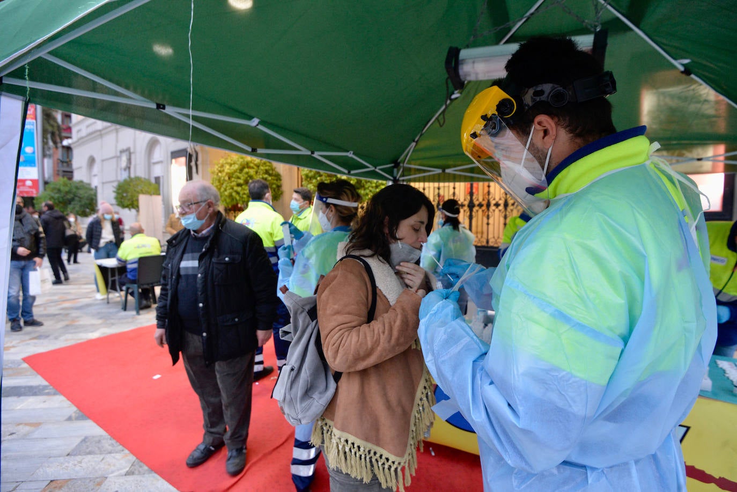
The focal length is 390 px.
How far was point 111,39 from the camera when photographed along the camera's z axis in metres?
1.75

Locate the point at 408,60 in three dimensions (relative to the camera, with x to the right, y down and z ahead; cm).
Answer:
(27, -123, 257)

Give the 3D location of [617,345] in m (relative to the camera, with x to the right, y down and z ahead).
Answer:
(0.48, 0.19, 0.75)

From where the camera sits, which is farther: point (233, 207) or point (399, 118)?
point (233, 207)

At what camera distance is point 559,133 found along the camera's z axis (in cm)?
95

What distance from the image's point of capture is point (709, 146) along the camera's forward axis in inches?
166

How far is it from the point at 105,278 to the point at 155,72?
303 inches

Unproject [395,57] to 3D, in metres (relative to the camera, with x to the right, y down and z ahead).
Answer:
(0.17, -1.21, 2.48)

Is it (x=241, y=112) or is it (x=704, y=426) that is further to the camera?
(x=241, y=112)

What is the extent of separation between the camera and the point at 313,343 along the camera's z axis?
1606mm

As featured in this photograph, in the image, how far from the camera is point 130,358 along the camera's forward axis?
4.95m

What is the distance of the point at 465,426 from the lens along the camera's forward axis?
2.70m

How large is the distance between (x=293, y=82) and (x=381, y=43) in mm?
613

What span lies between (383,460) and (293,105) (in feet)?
7.83

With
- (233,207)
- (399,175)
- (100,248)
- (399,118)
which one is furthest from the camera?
(233,207)

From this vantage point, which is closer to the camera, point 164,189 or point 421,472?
point 421,472

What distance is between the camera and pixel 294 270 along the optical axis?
3.02 metres

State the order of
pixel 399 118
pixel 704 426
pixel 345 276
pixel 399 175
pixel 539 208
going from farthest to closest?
pixel 399 175, pixel 399 118, pixel 704 426, pixel 345 276, pixel 539 208

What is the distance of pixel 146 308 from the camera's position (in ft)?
24.5

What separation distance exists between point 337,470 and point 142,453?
7.57 ft

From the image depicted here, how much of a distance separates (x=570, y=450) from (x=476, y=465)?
2.37 metres

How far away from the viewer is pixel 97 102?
2.22 m

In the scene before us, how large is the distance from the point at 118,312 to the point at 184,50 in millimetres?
6863
